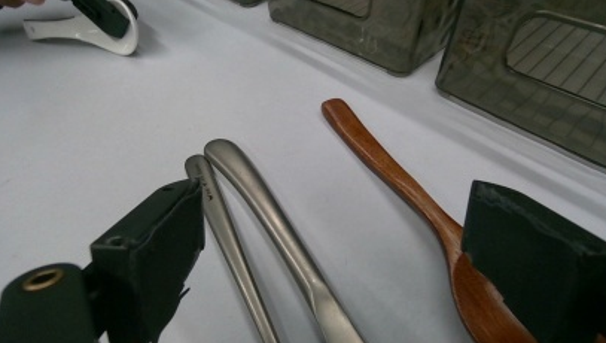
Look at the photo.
camera range gap the spot at column 487, row 310 over the spot at column 529, row 273 (cm):
4.1
d_depth(the spot at column 100, row 160, the spot at column 258, row 331) (cm):
6.7
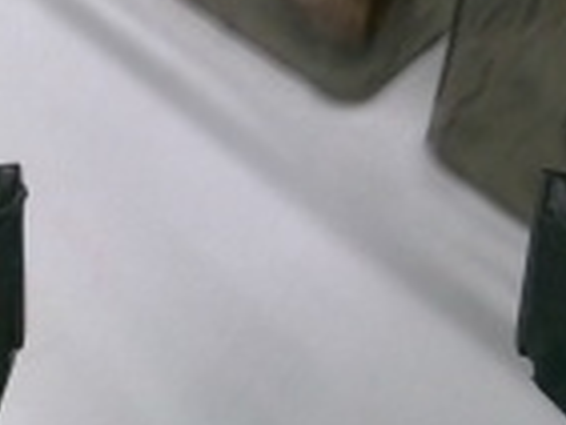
camera range gap the spot at column 58, row 14 over the spot at column 162, row 330 (cm):
6.0
